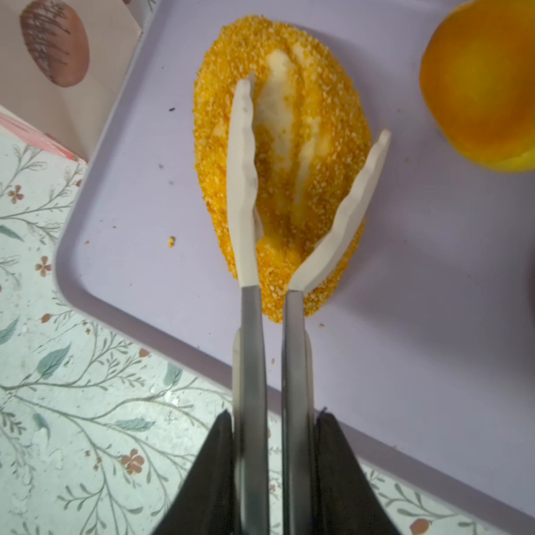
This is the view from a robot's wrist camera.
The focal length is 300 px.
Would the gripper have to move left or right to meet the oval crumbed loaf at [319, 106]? Right
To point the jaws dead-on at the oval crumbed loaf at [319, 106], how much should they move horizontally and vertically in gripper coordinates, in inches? Right: 0.9 in, then up: 3.3 in
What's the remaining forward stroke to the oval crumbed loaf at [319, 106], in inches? 3.8 in
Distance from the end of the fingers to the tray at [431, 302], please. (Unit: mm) 127 mm
